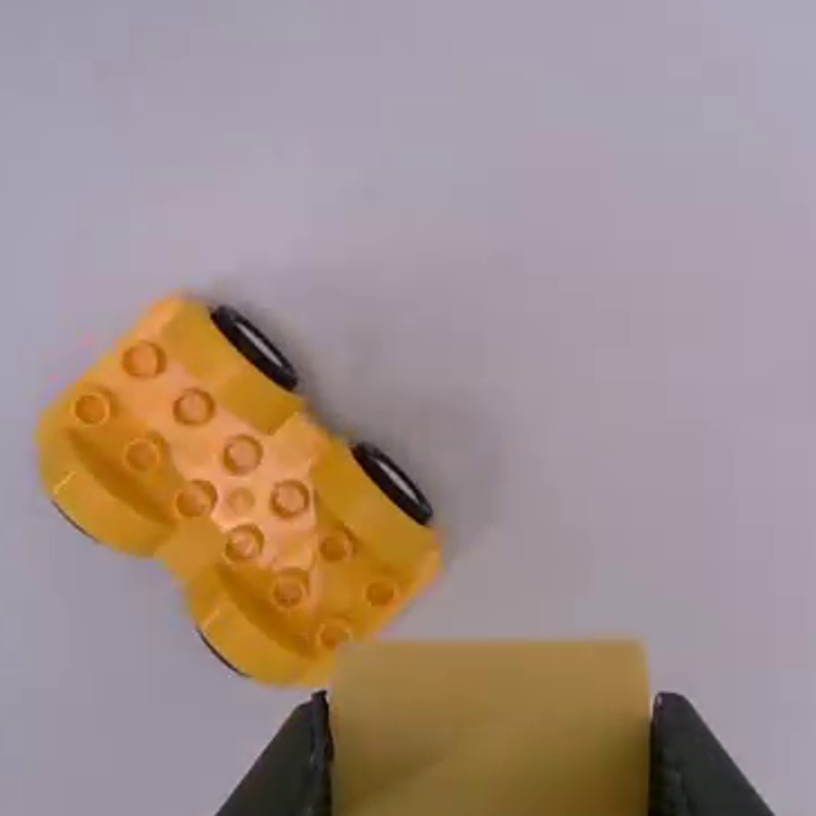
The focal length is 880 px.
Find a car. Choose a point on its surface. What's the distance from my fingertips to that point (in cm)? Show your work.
Where the fingertips would meet: pixel (496, 749), depth ≈ 9.5 cm
Car: pixel (186, 457), depth ≈ 20.3 cm
Forward = object depth − fingertip depth = 20.3 − 9.5 = 10.8 cm
Right of the fingertips ≈ -7.1 cm
Down from the fingertips ≈ -2.8 cm
Distance = √(forward² + right² + down²) = √(10.8² + (-7.1)² + (-2.8)²) = 13.2 cm
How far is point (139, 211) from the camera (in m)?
0.217
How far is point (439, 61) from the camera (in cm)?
21.8
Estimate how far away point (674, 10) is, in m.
0.222
